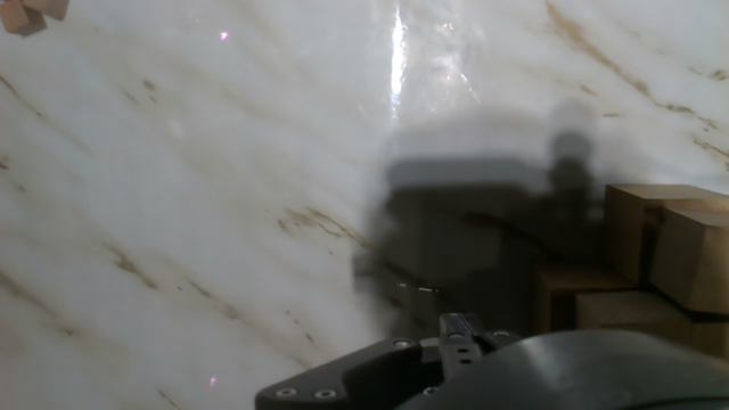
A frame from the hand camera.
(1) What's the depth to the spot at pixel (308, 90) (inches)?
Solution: Approximately 15.1 in.
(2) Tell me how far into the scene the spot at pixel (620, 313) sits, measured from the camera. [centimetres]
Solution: Approximately 29.6 cm.
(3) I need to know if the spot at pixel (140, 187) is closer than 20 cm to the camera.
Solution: No.
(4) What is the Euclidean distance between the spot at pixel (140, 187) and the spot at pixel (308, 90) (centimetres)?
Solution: Approximately 15.3 cm.
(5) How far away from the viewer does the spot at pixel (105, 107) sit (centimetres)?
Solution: Approximately 39.6 cm.
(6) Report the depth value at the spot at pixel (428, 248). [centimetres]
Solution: Approximately 39.8 cm.
